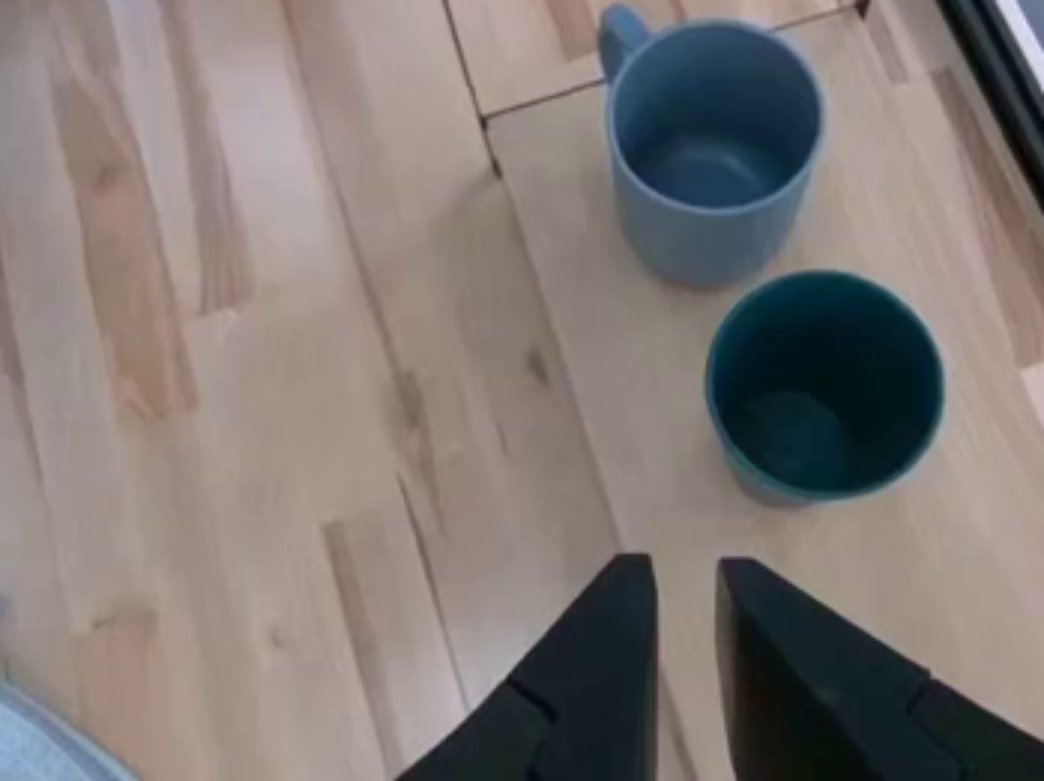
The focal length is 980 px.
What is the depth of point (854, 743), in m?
0.069
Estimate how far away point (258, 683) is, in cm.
47.0
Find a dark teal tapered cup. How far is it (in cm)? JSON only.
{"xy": [821, 363], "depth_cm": 41.4}
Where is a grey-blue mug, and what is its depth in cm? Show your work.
Position in the image: (716, 103)
Edge pixels: (711, 22), (711, 288)
Span in pixels = 288 - 22 = 266 px
Actual span ~ 11.1 cm
Distance from the camera = focal length * actual span / span in pixels = 980 * 11.1 / 266 = 40.9 cm
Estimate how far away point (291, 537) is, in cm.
48.7
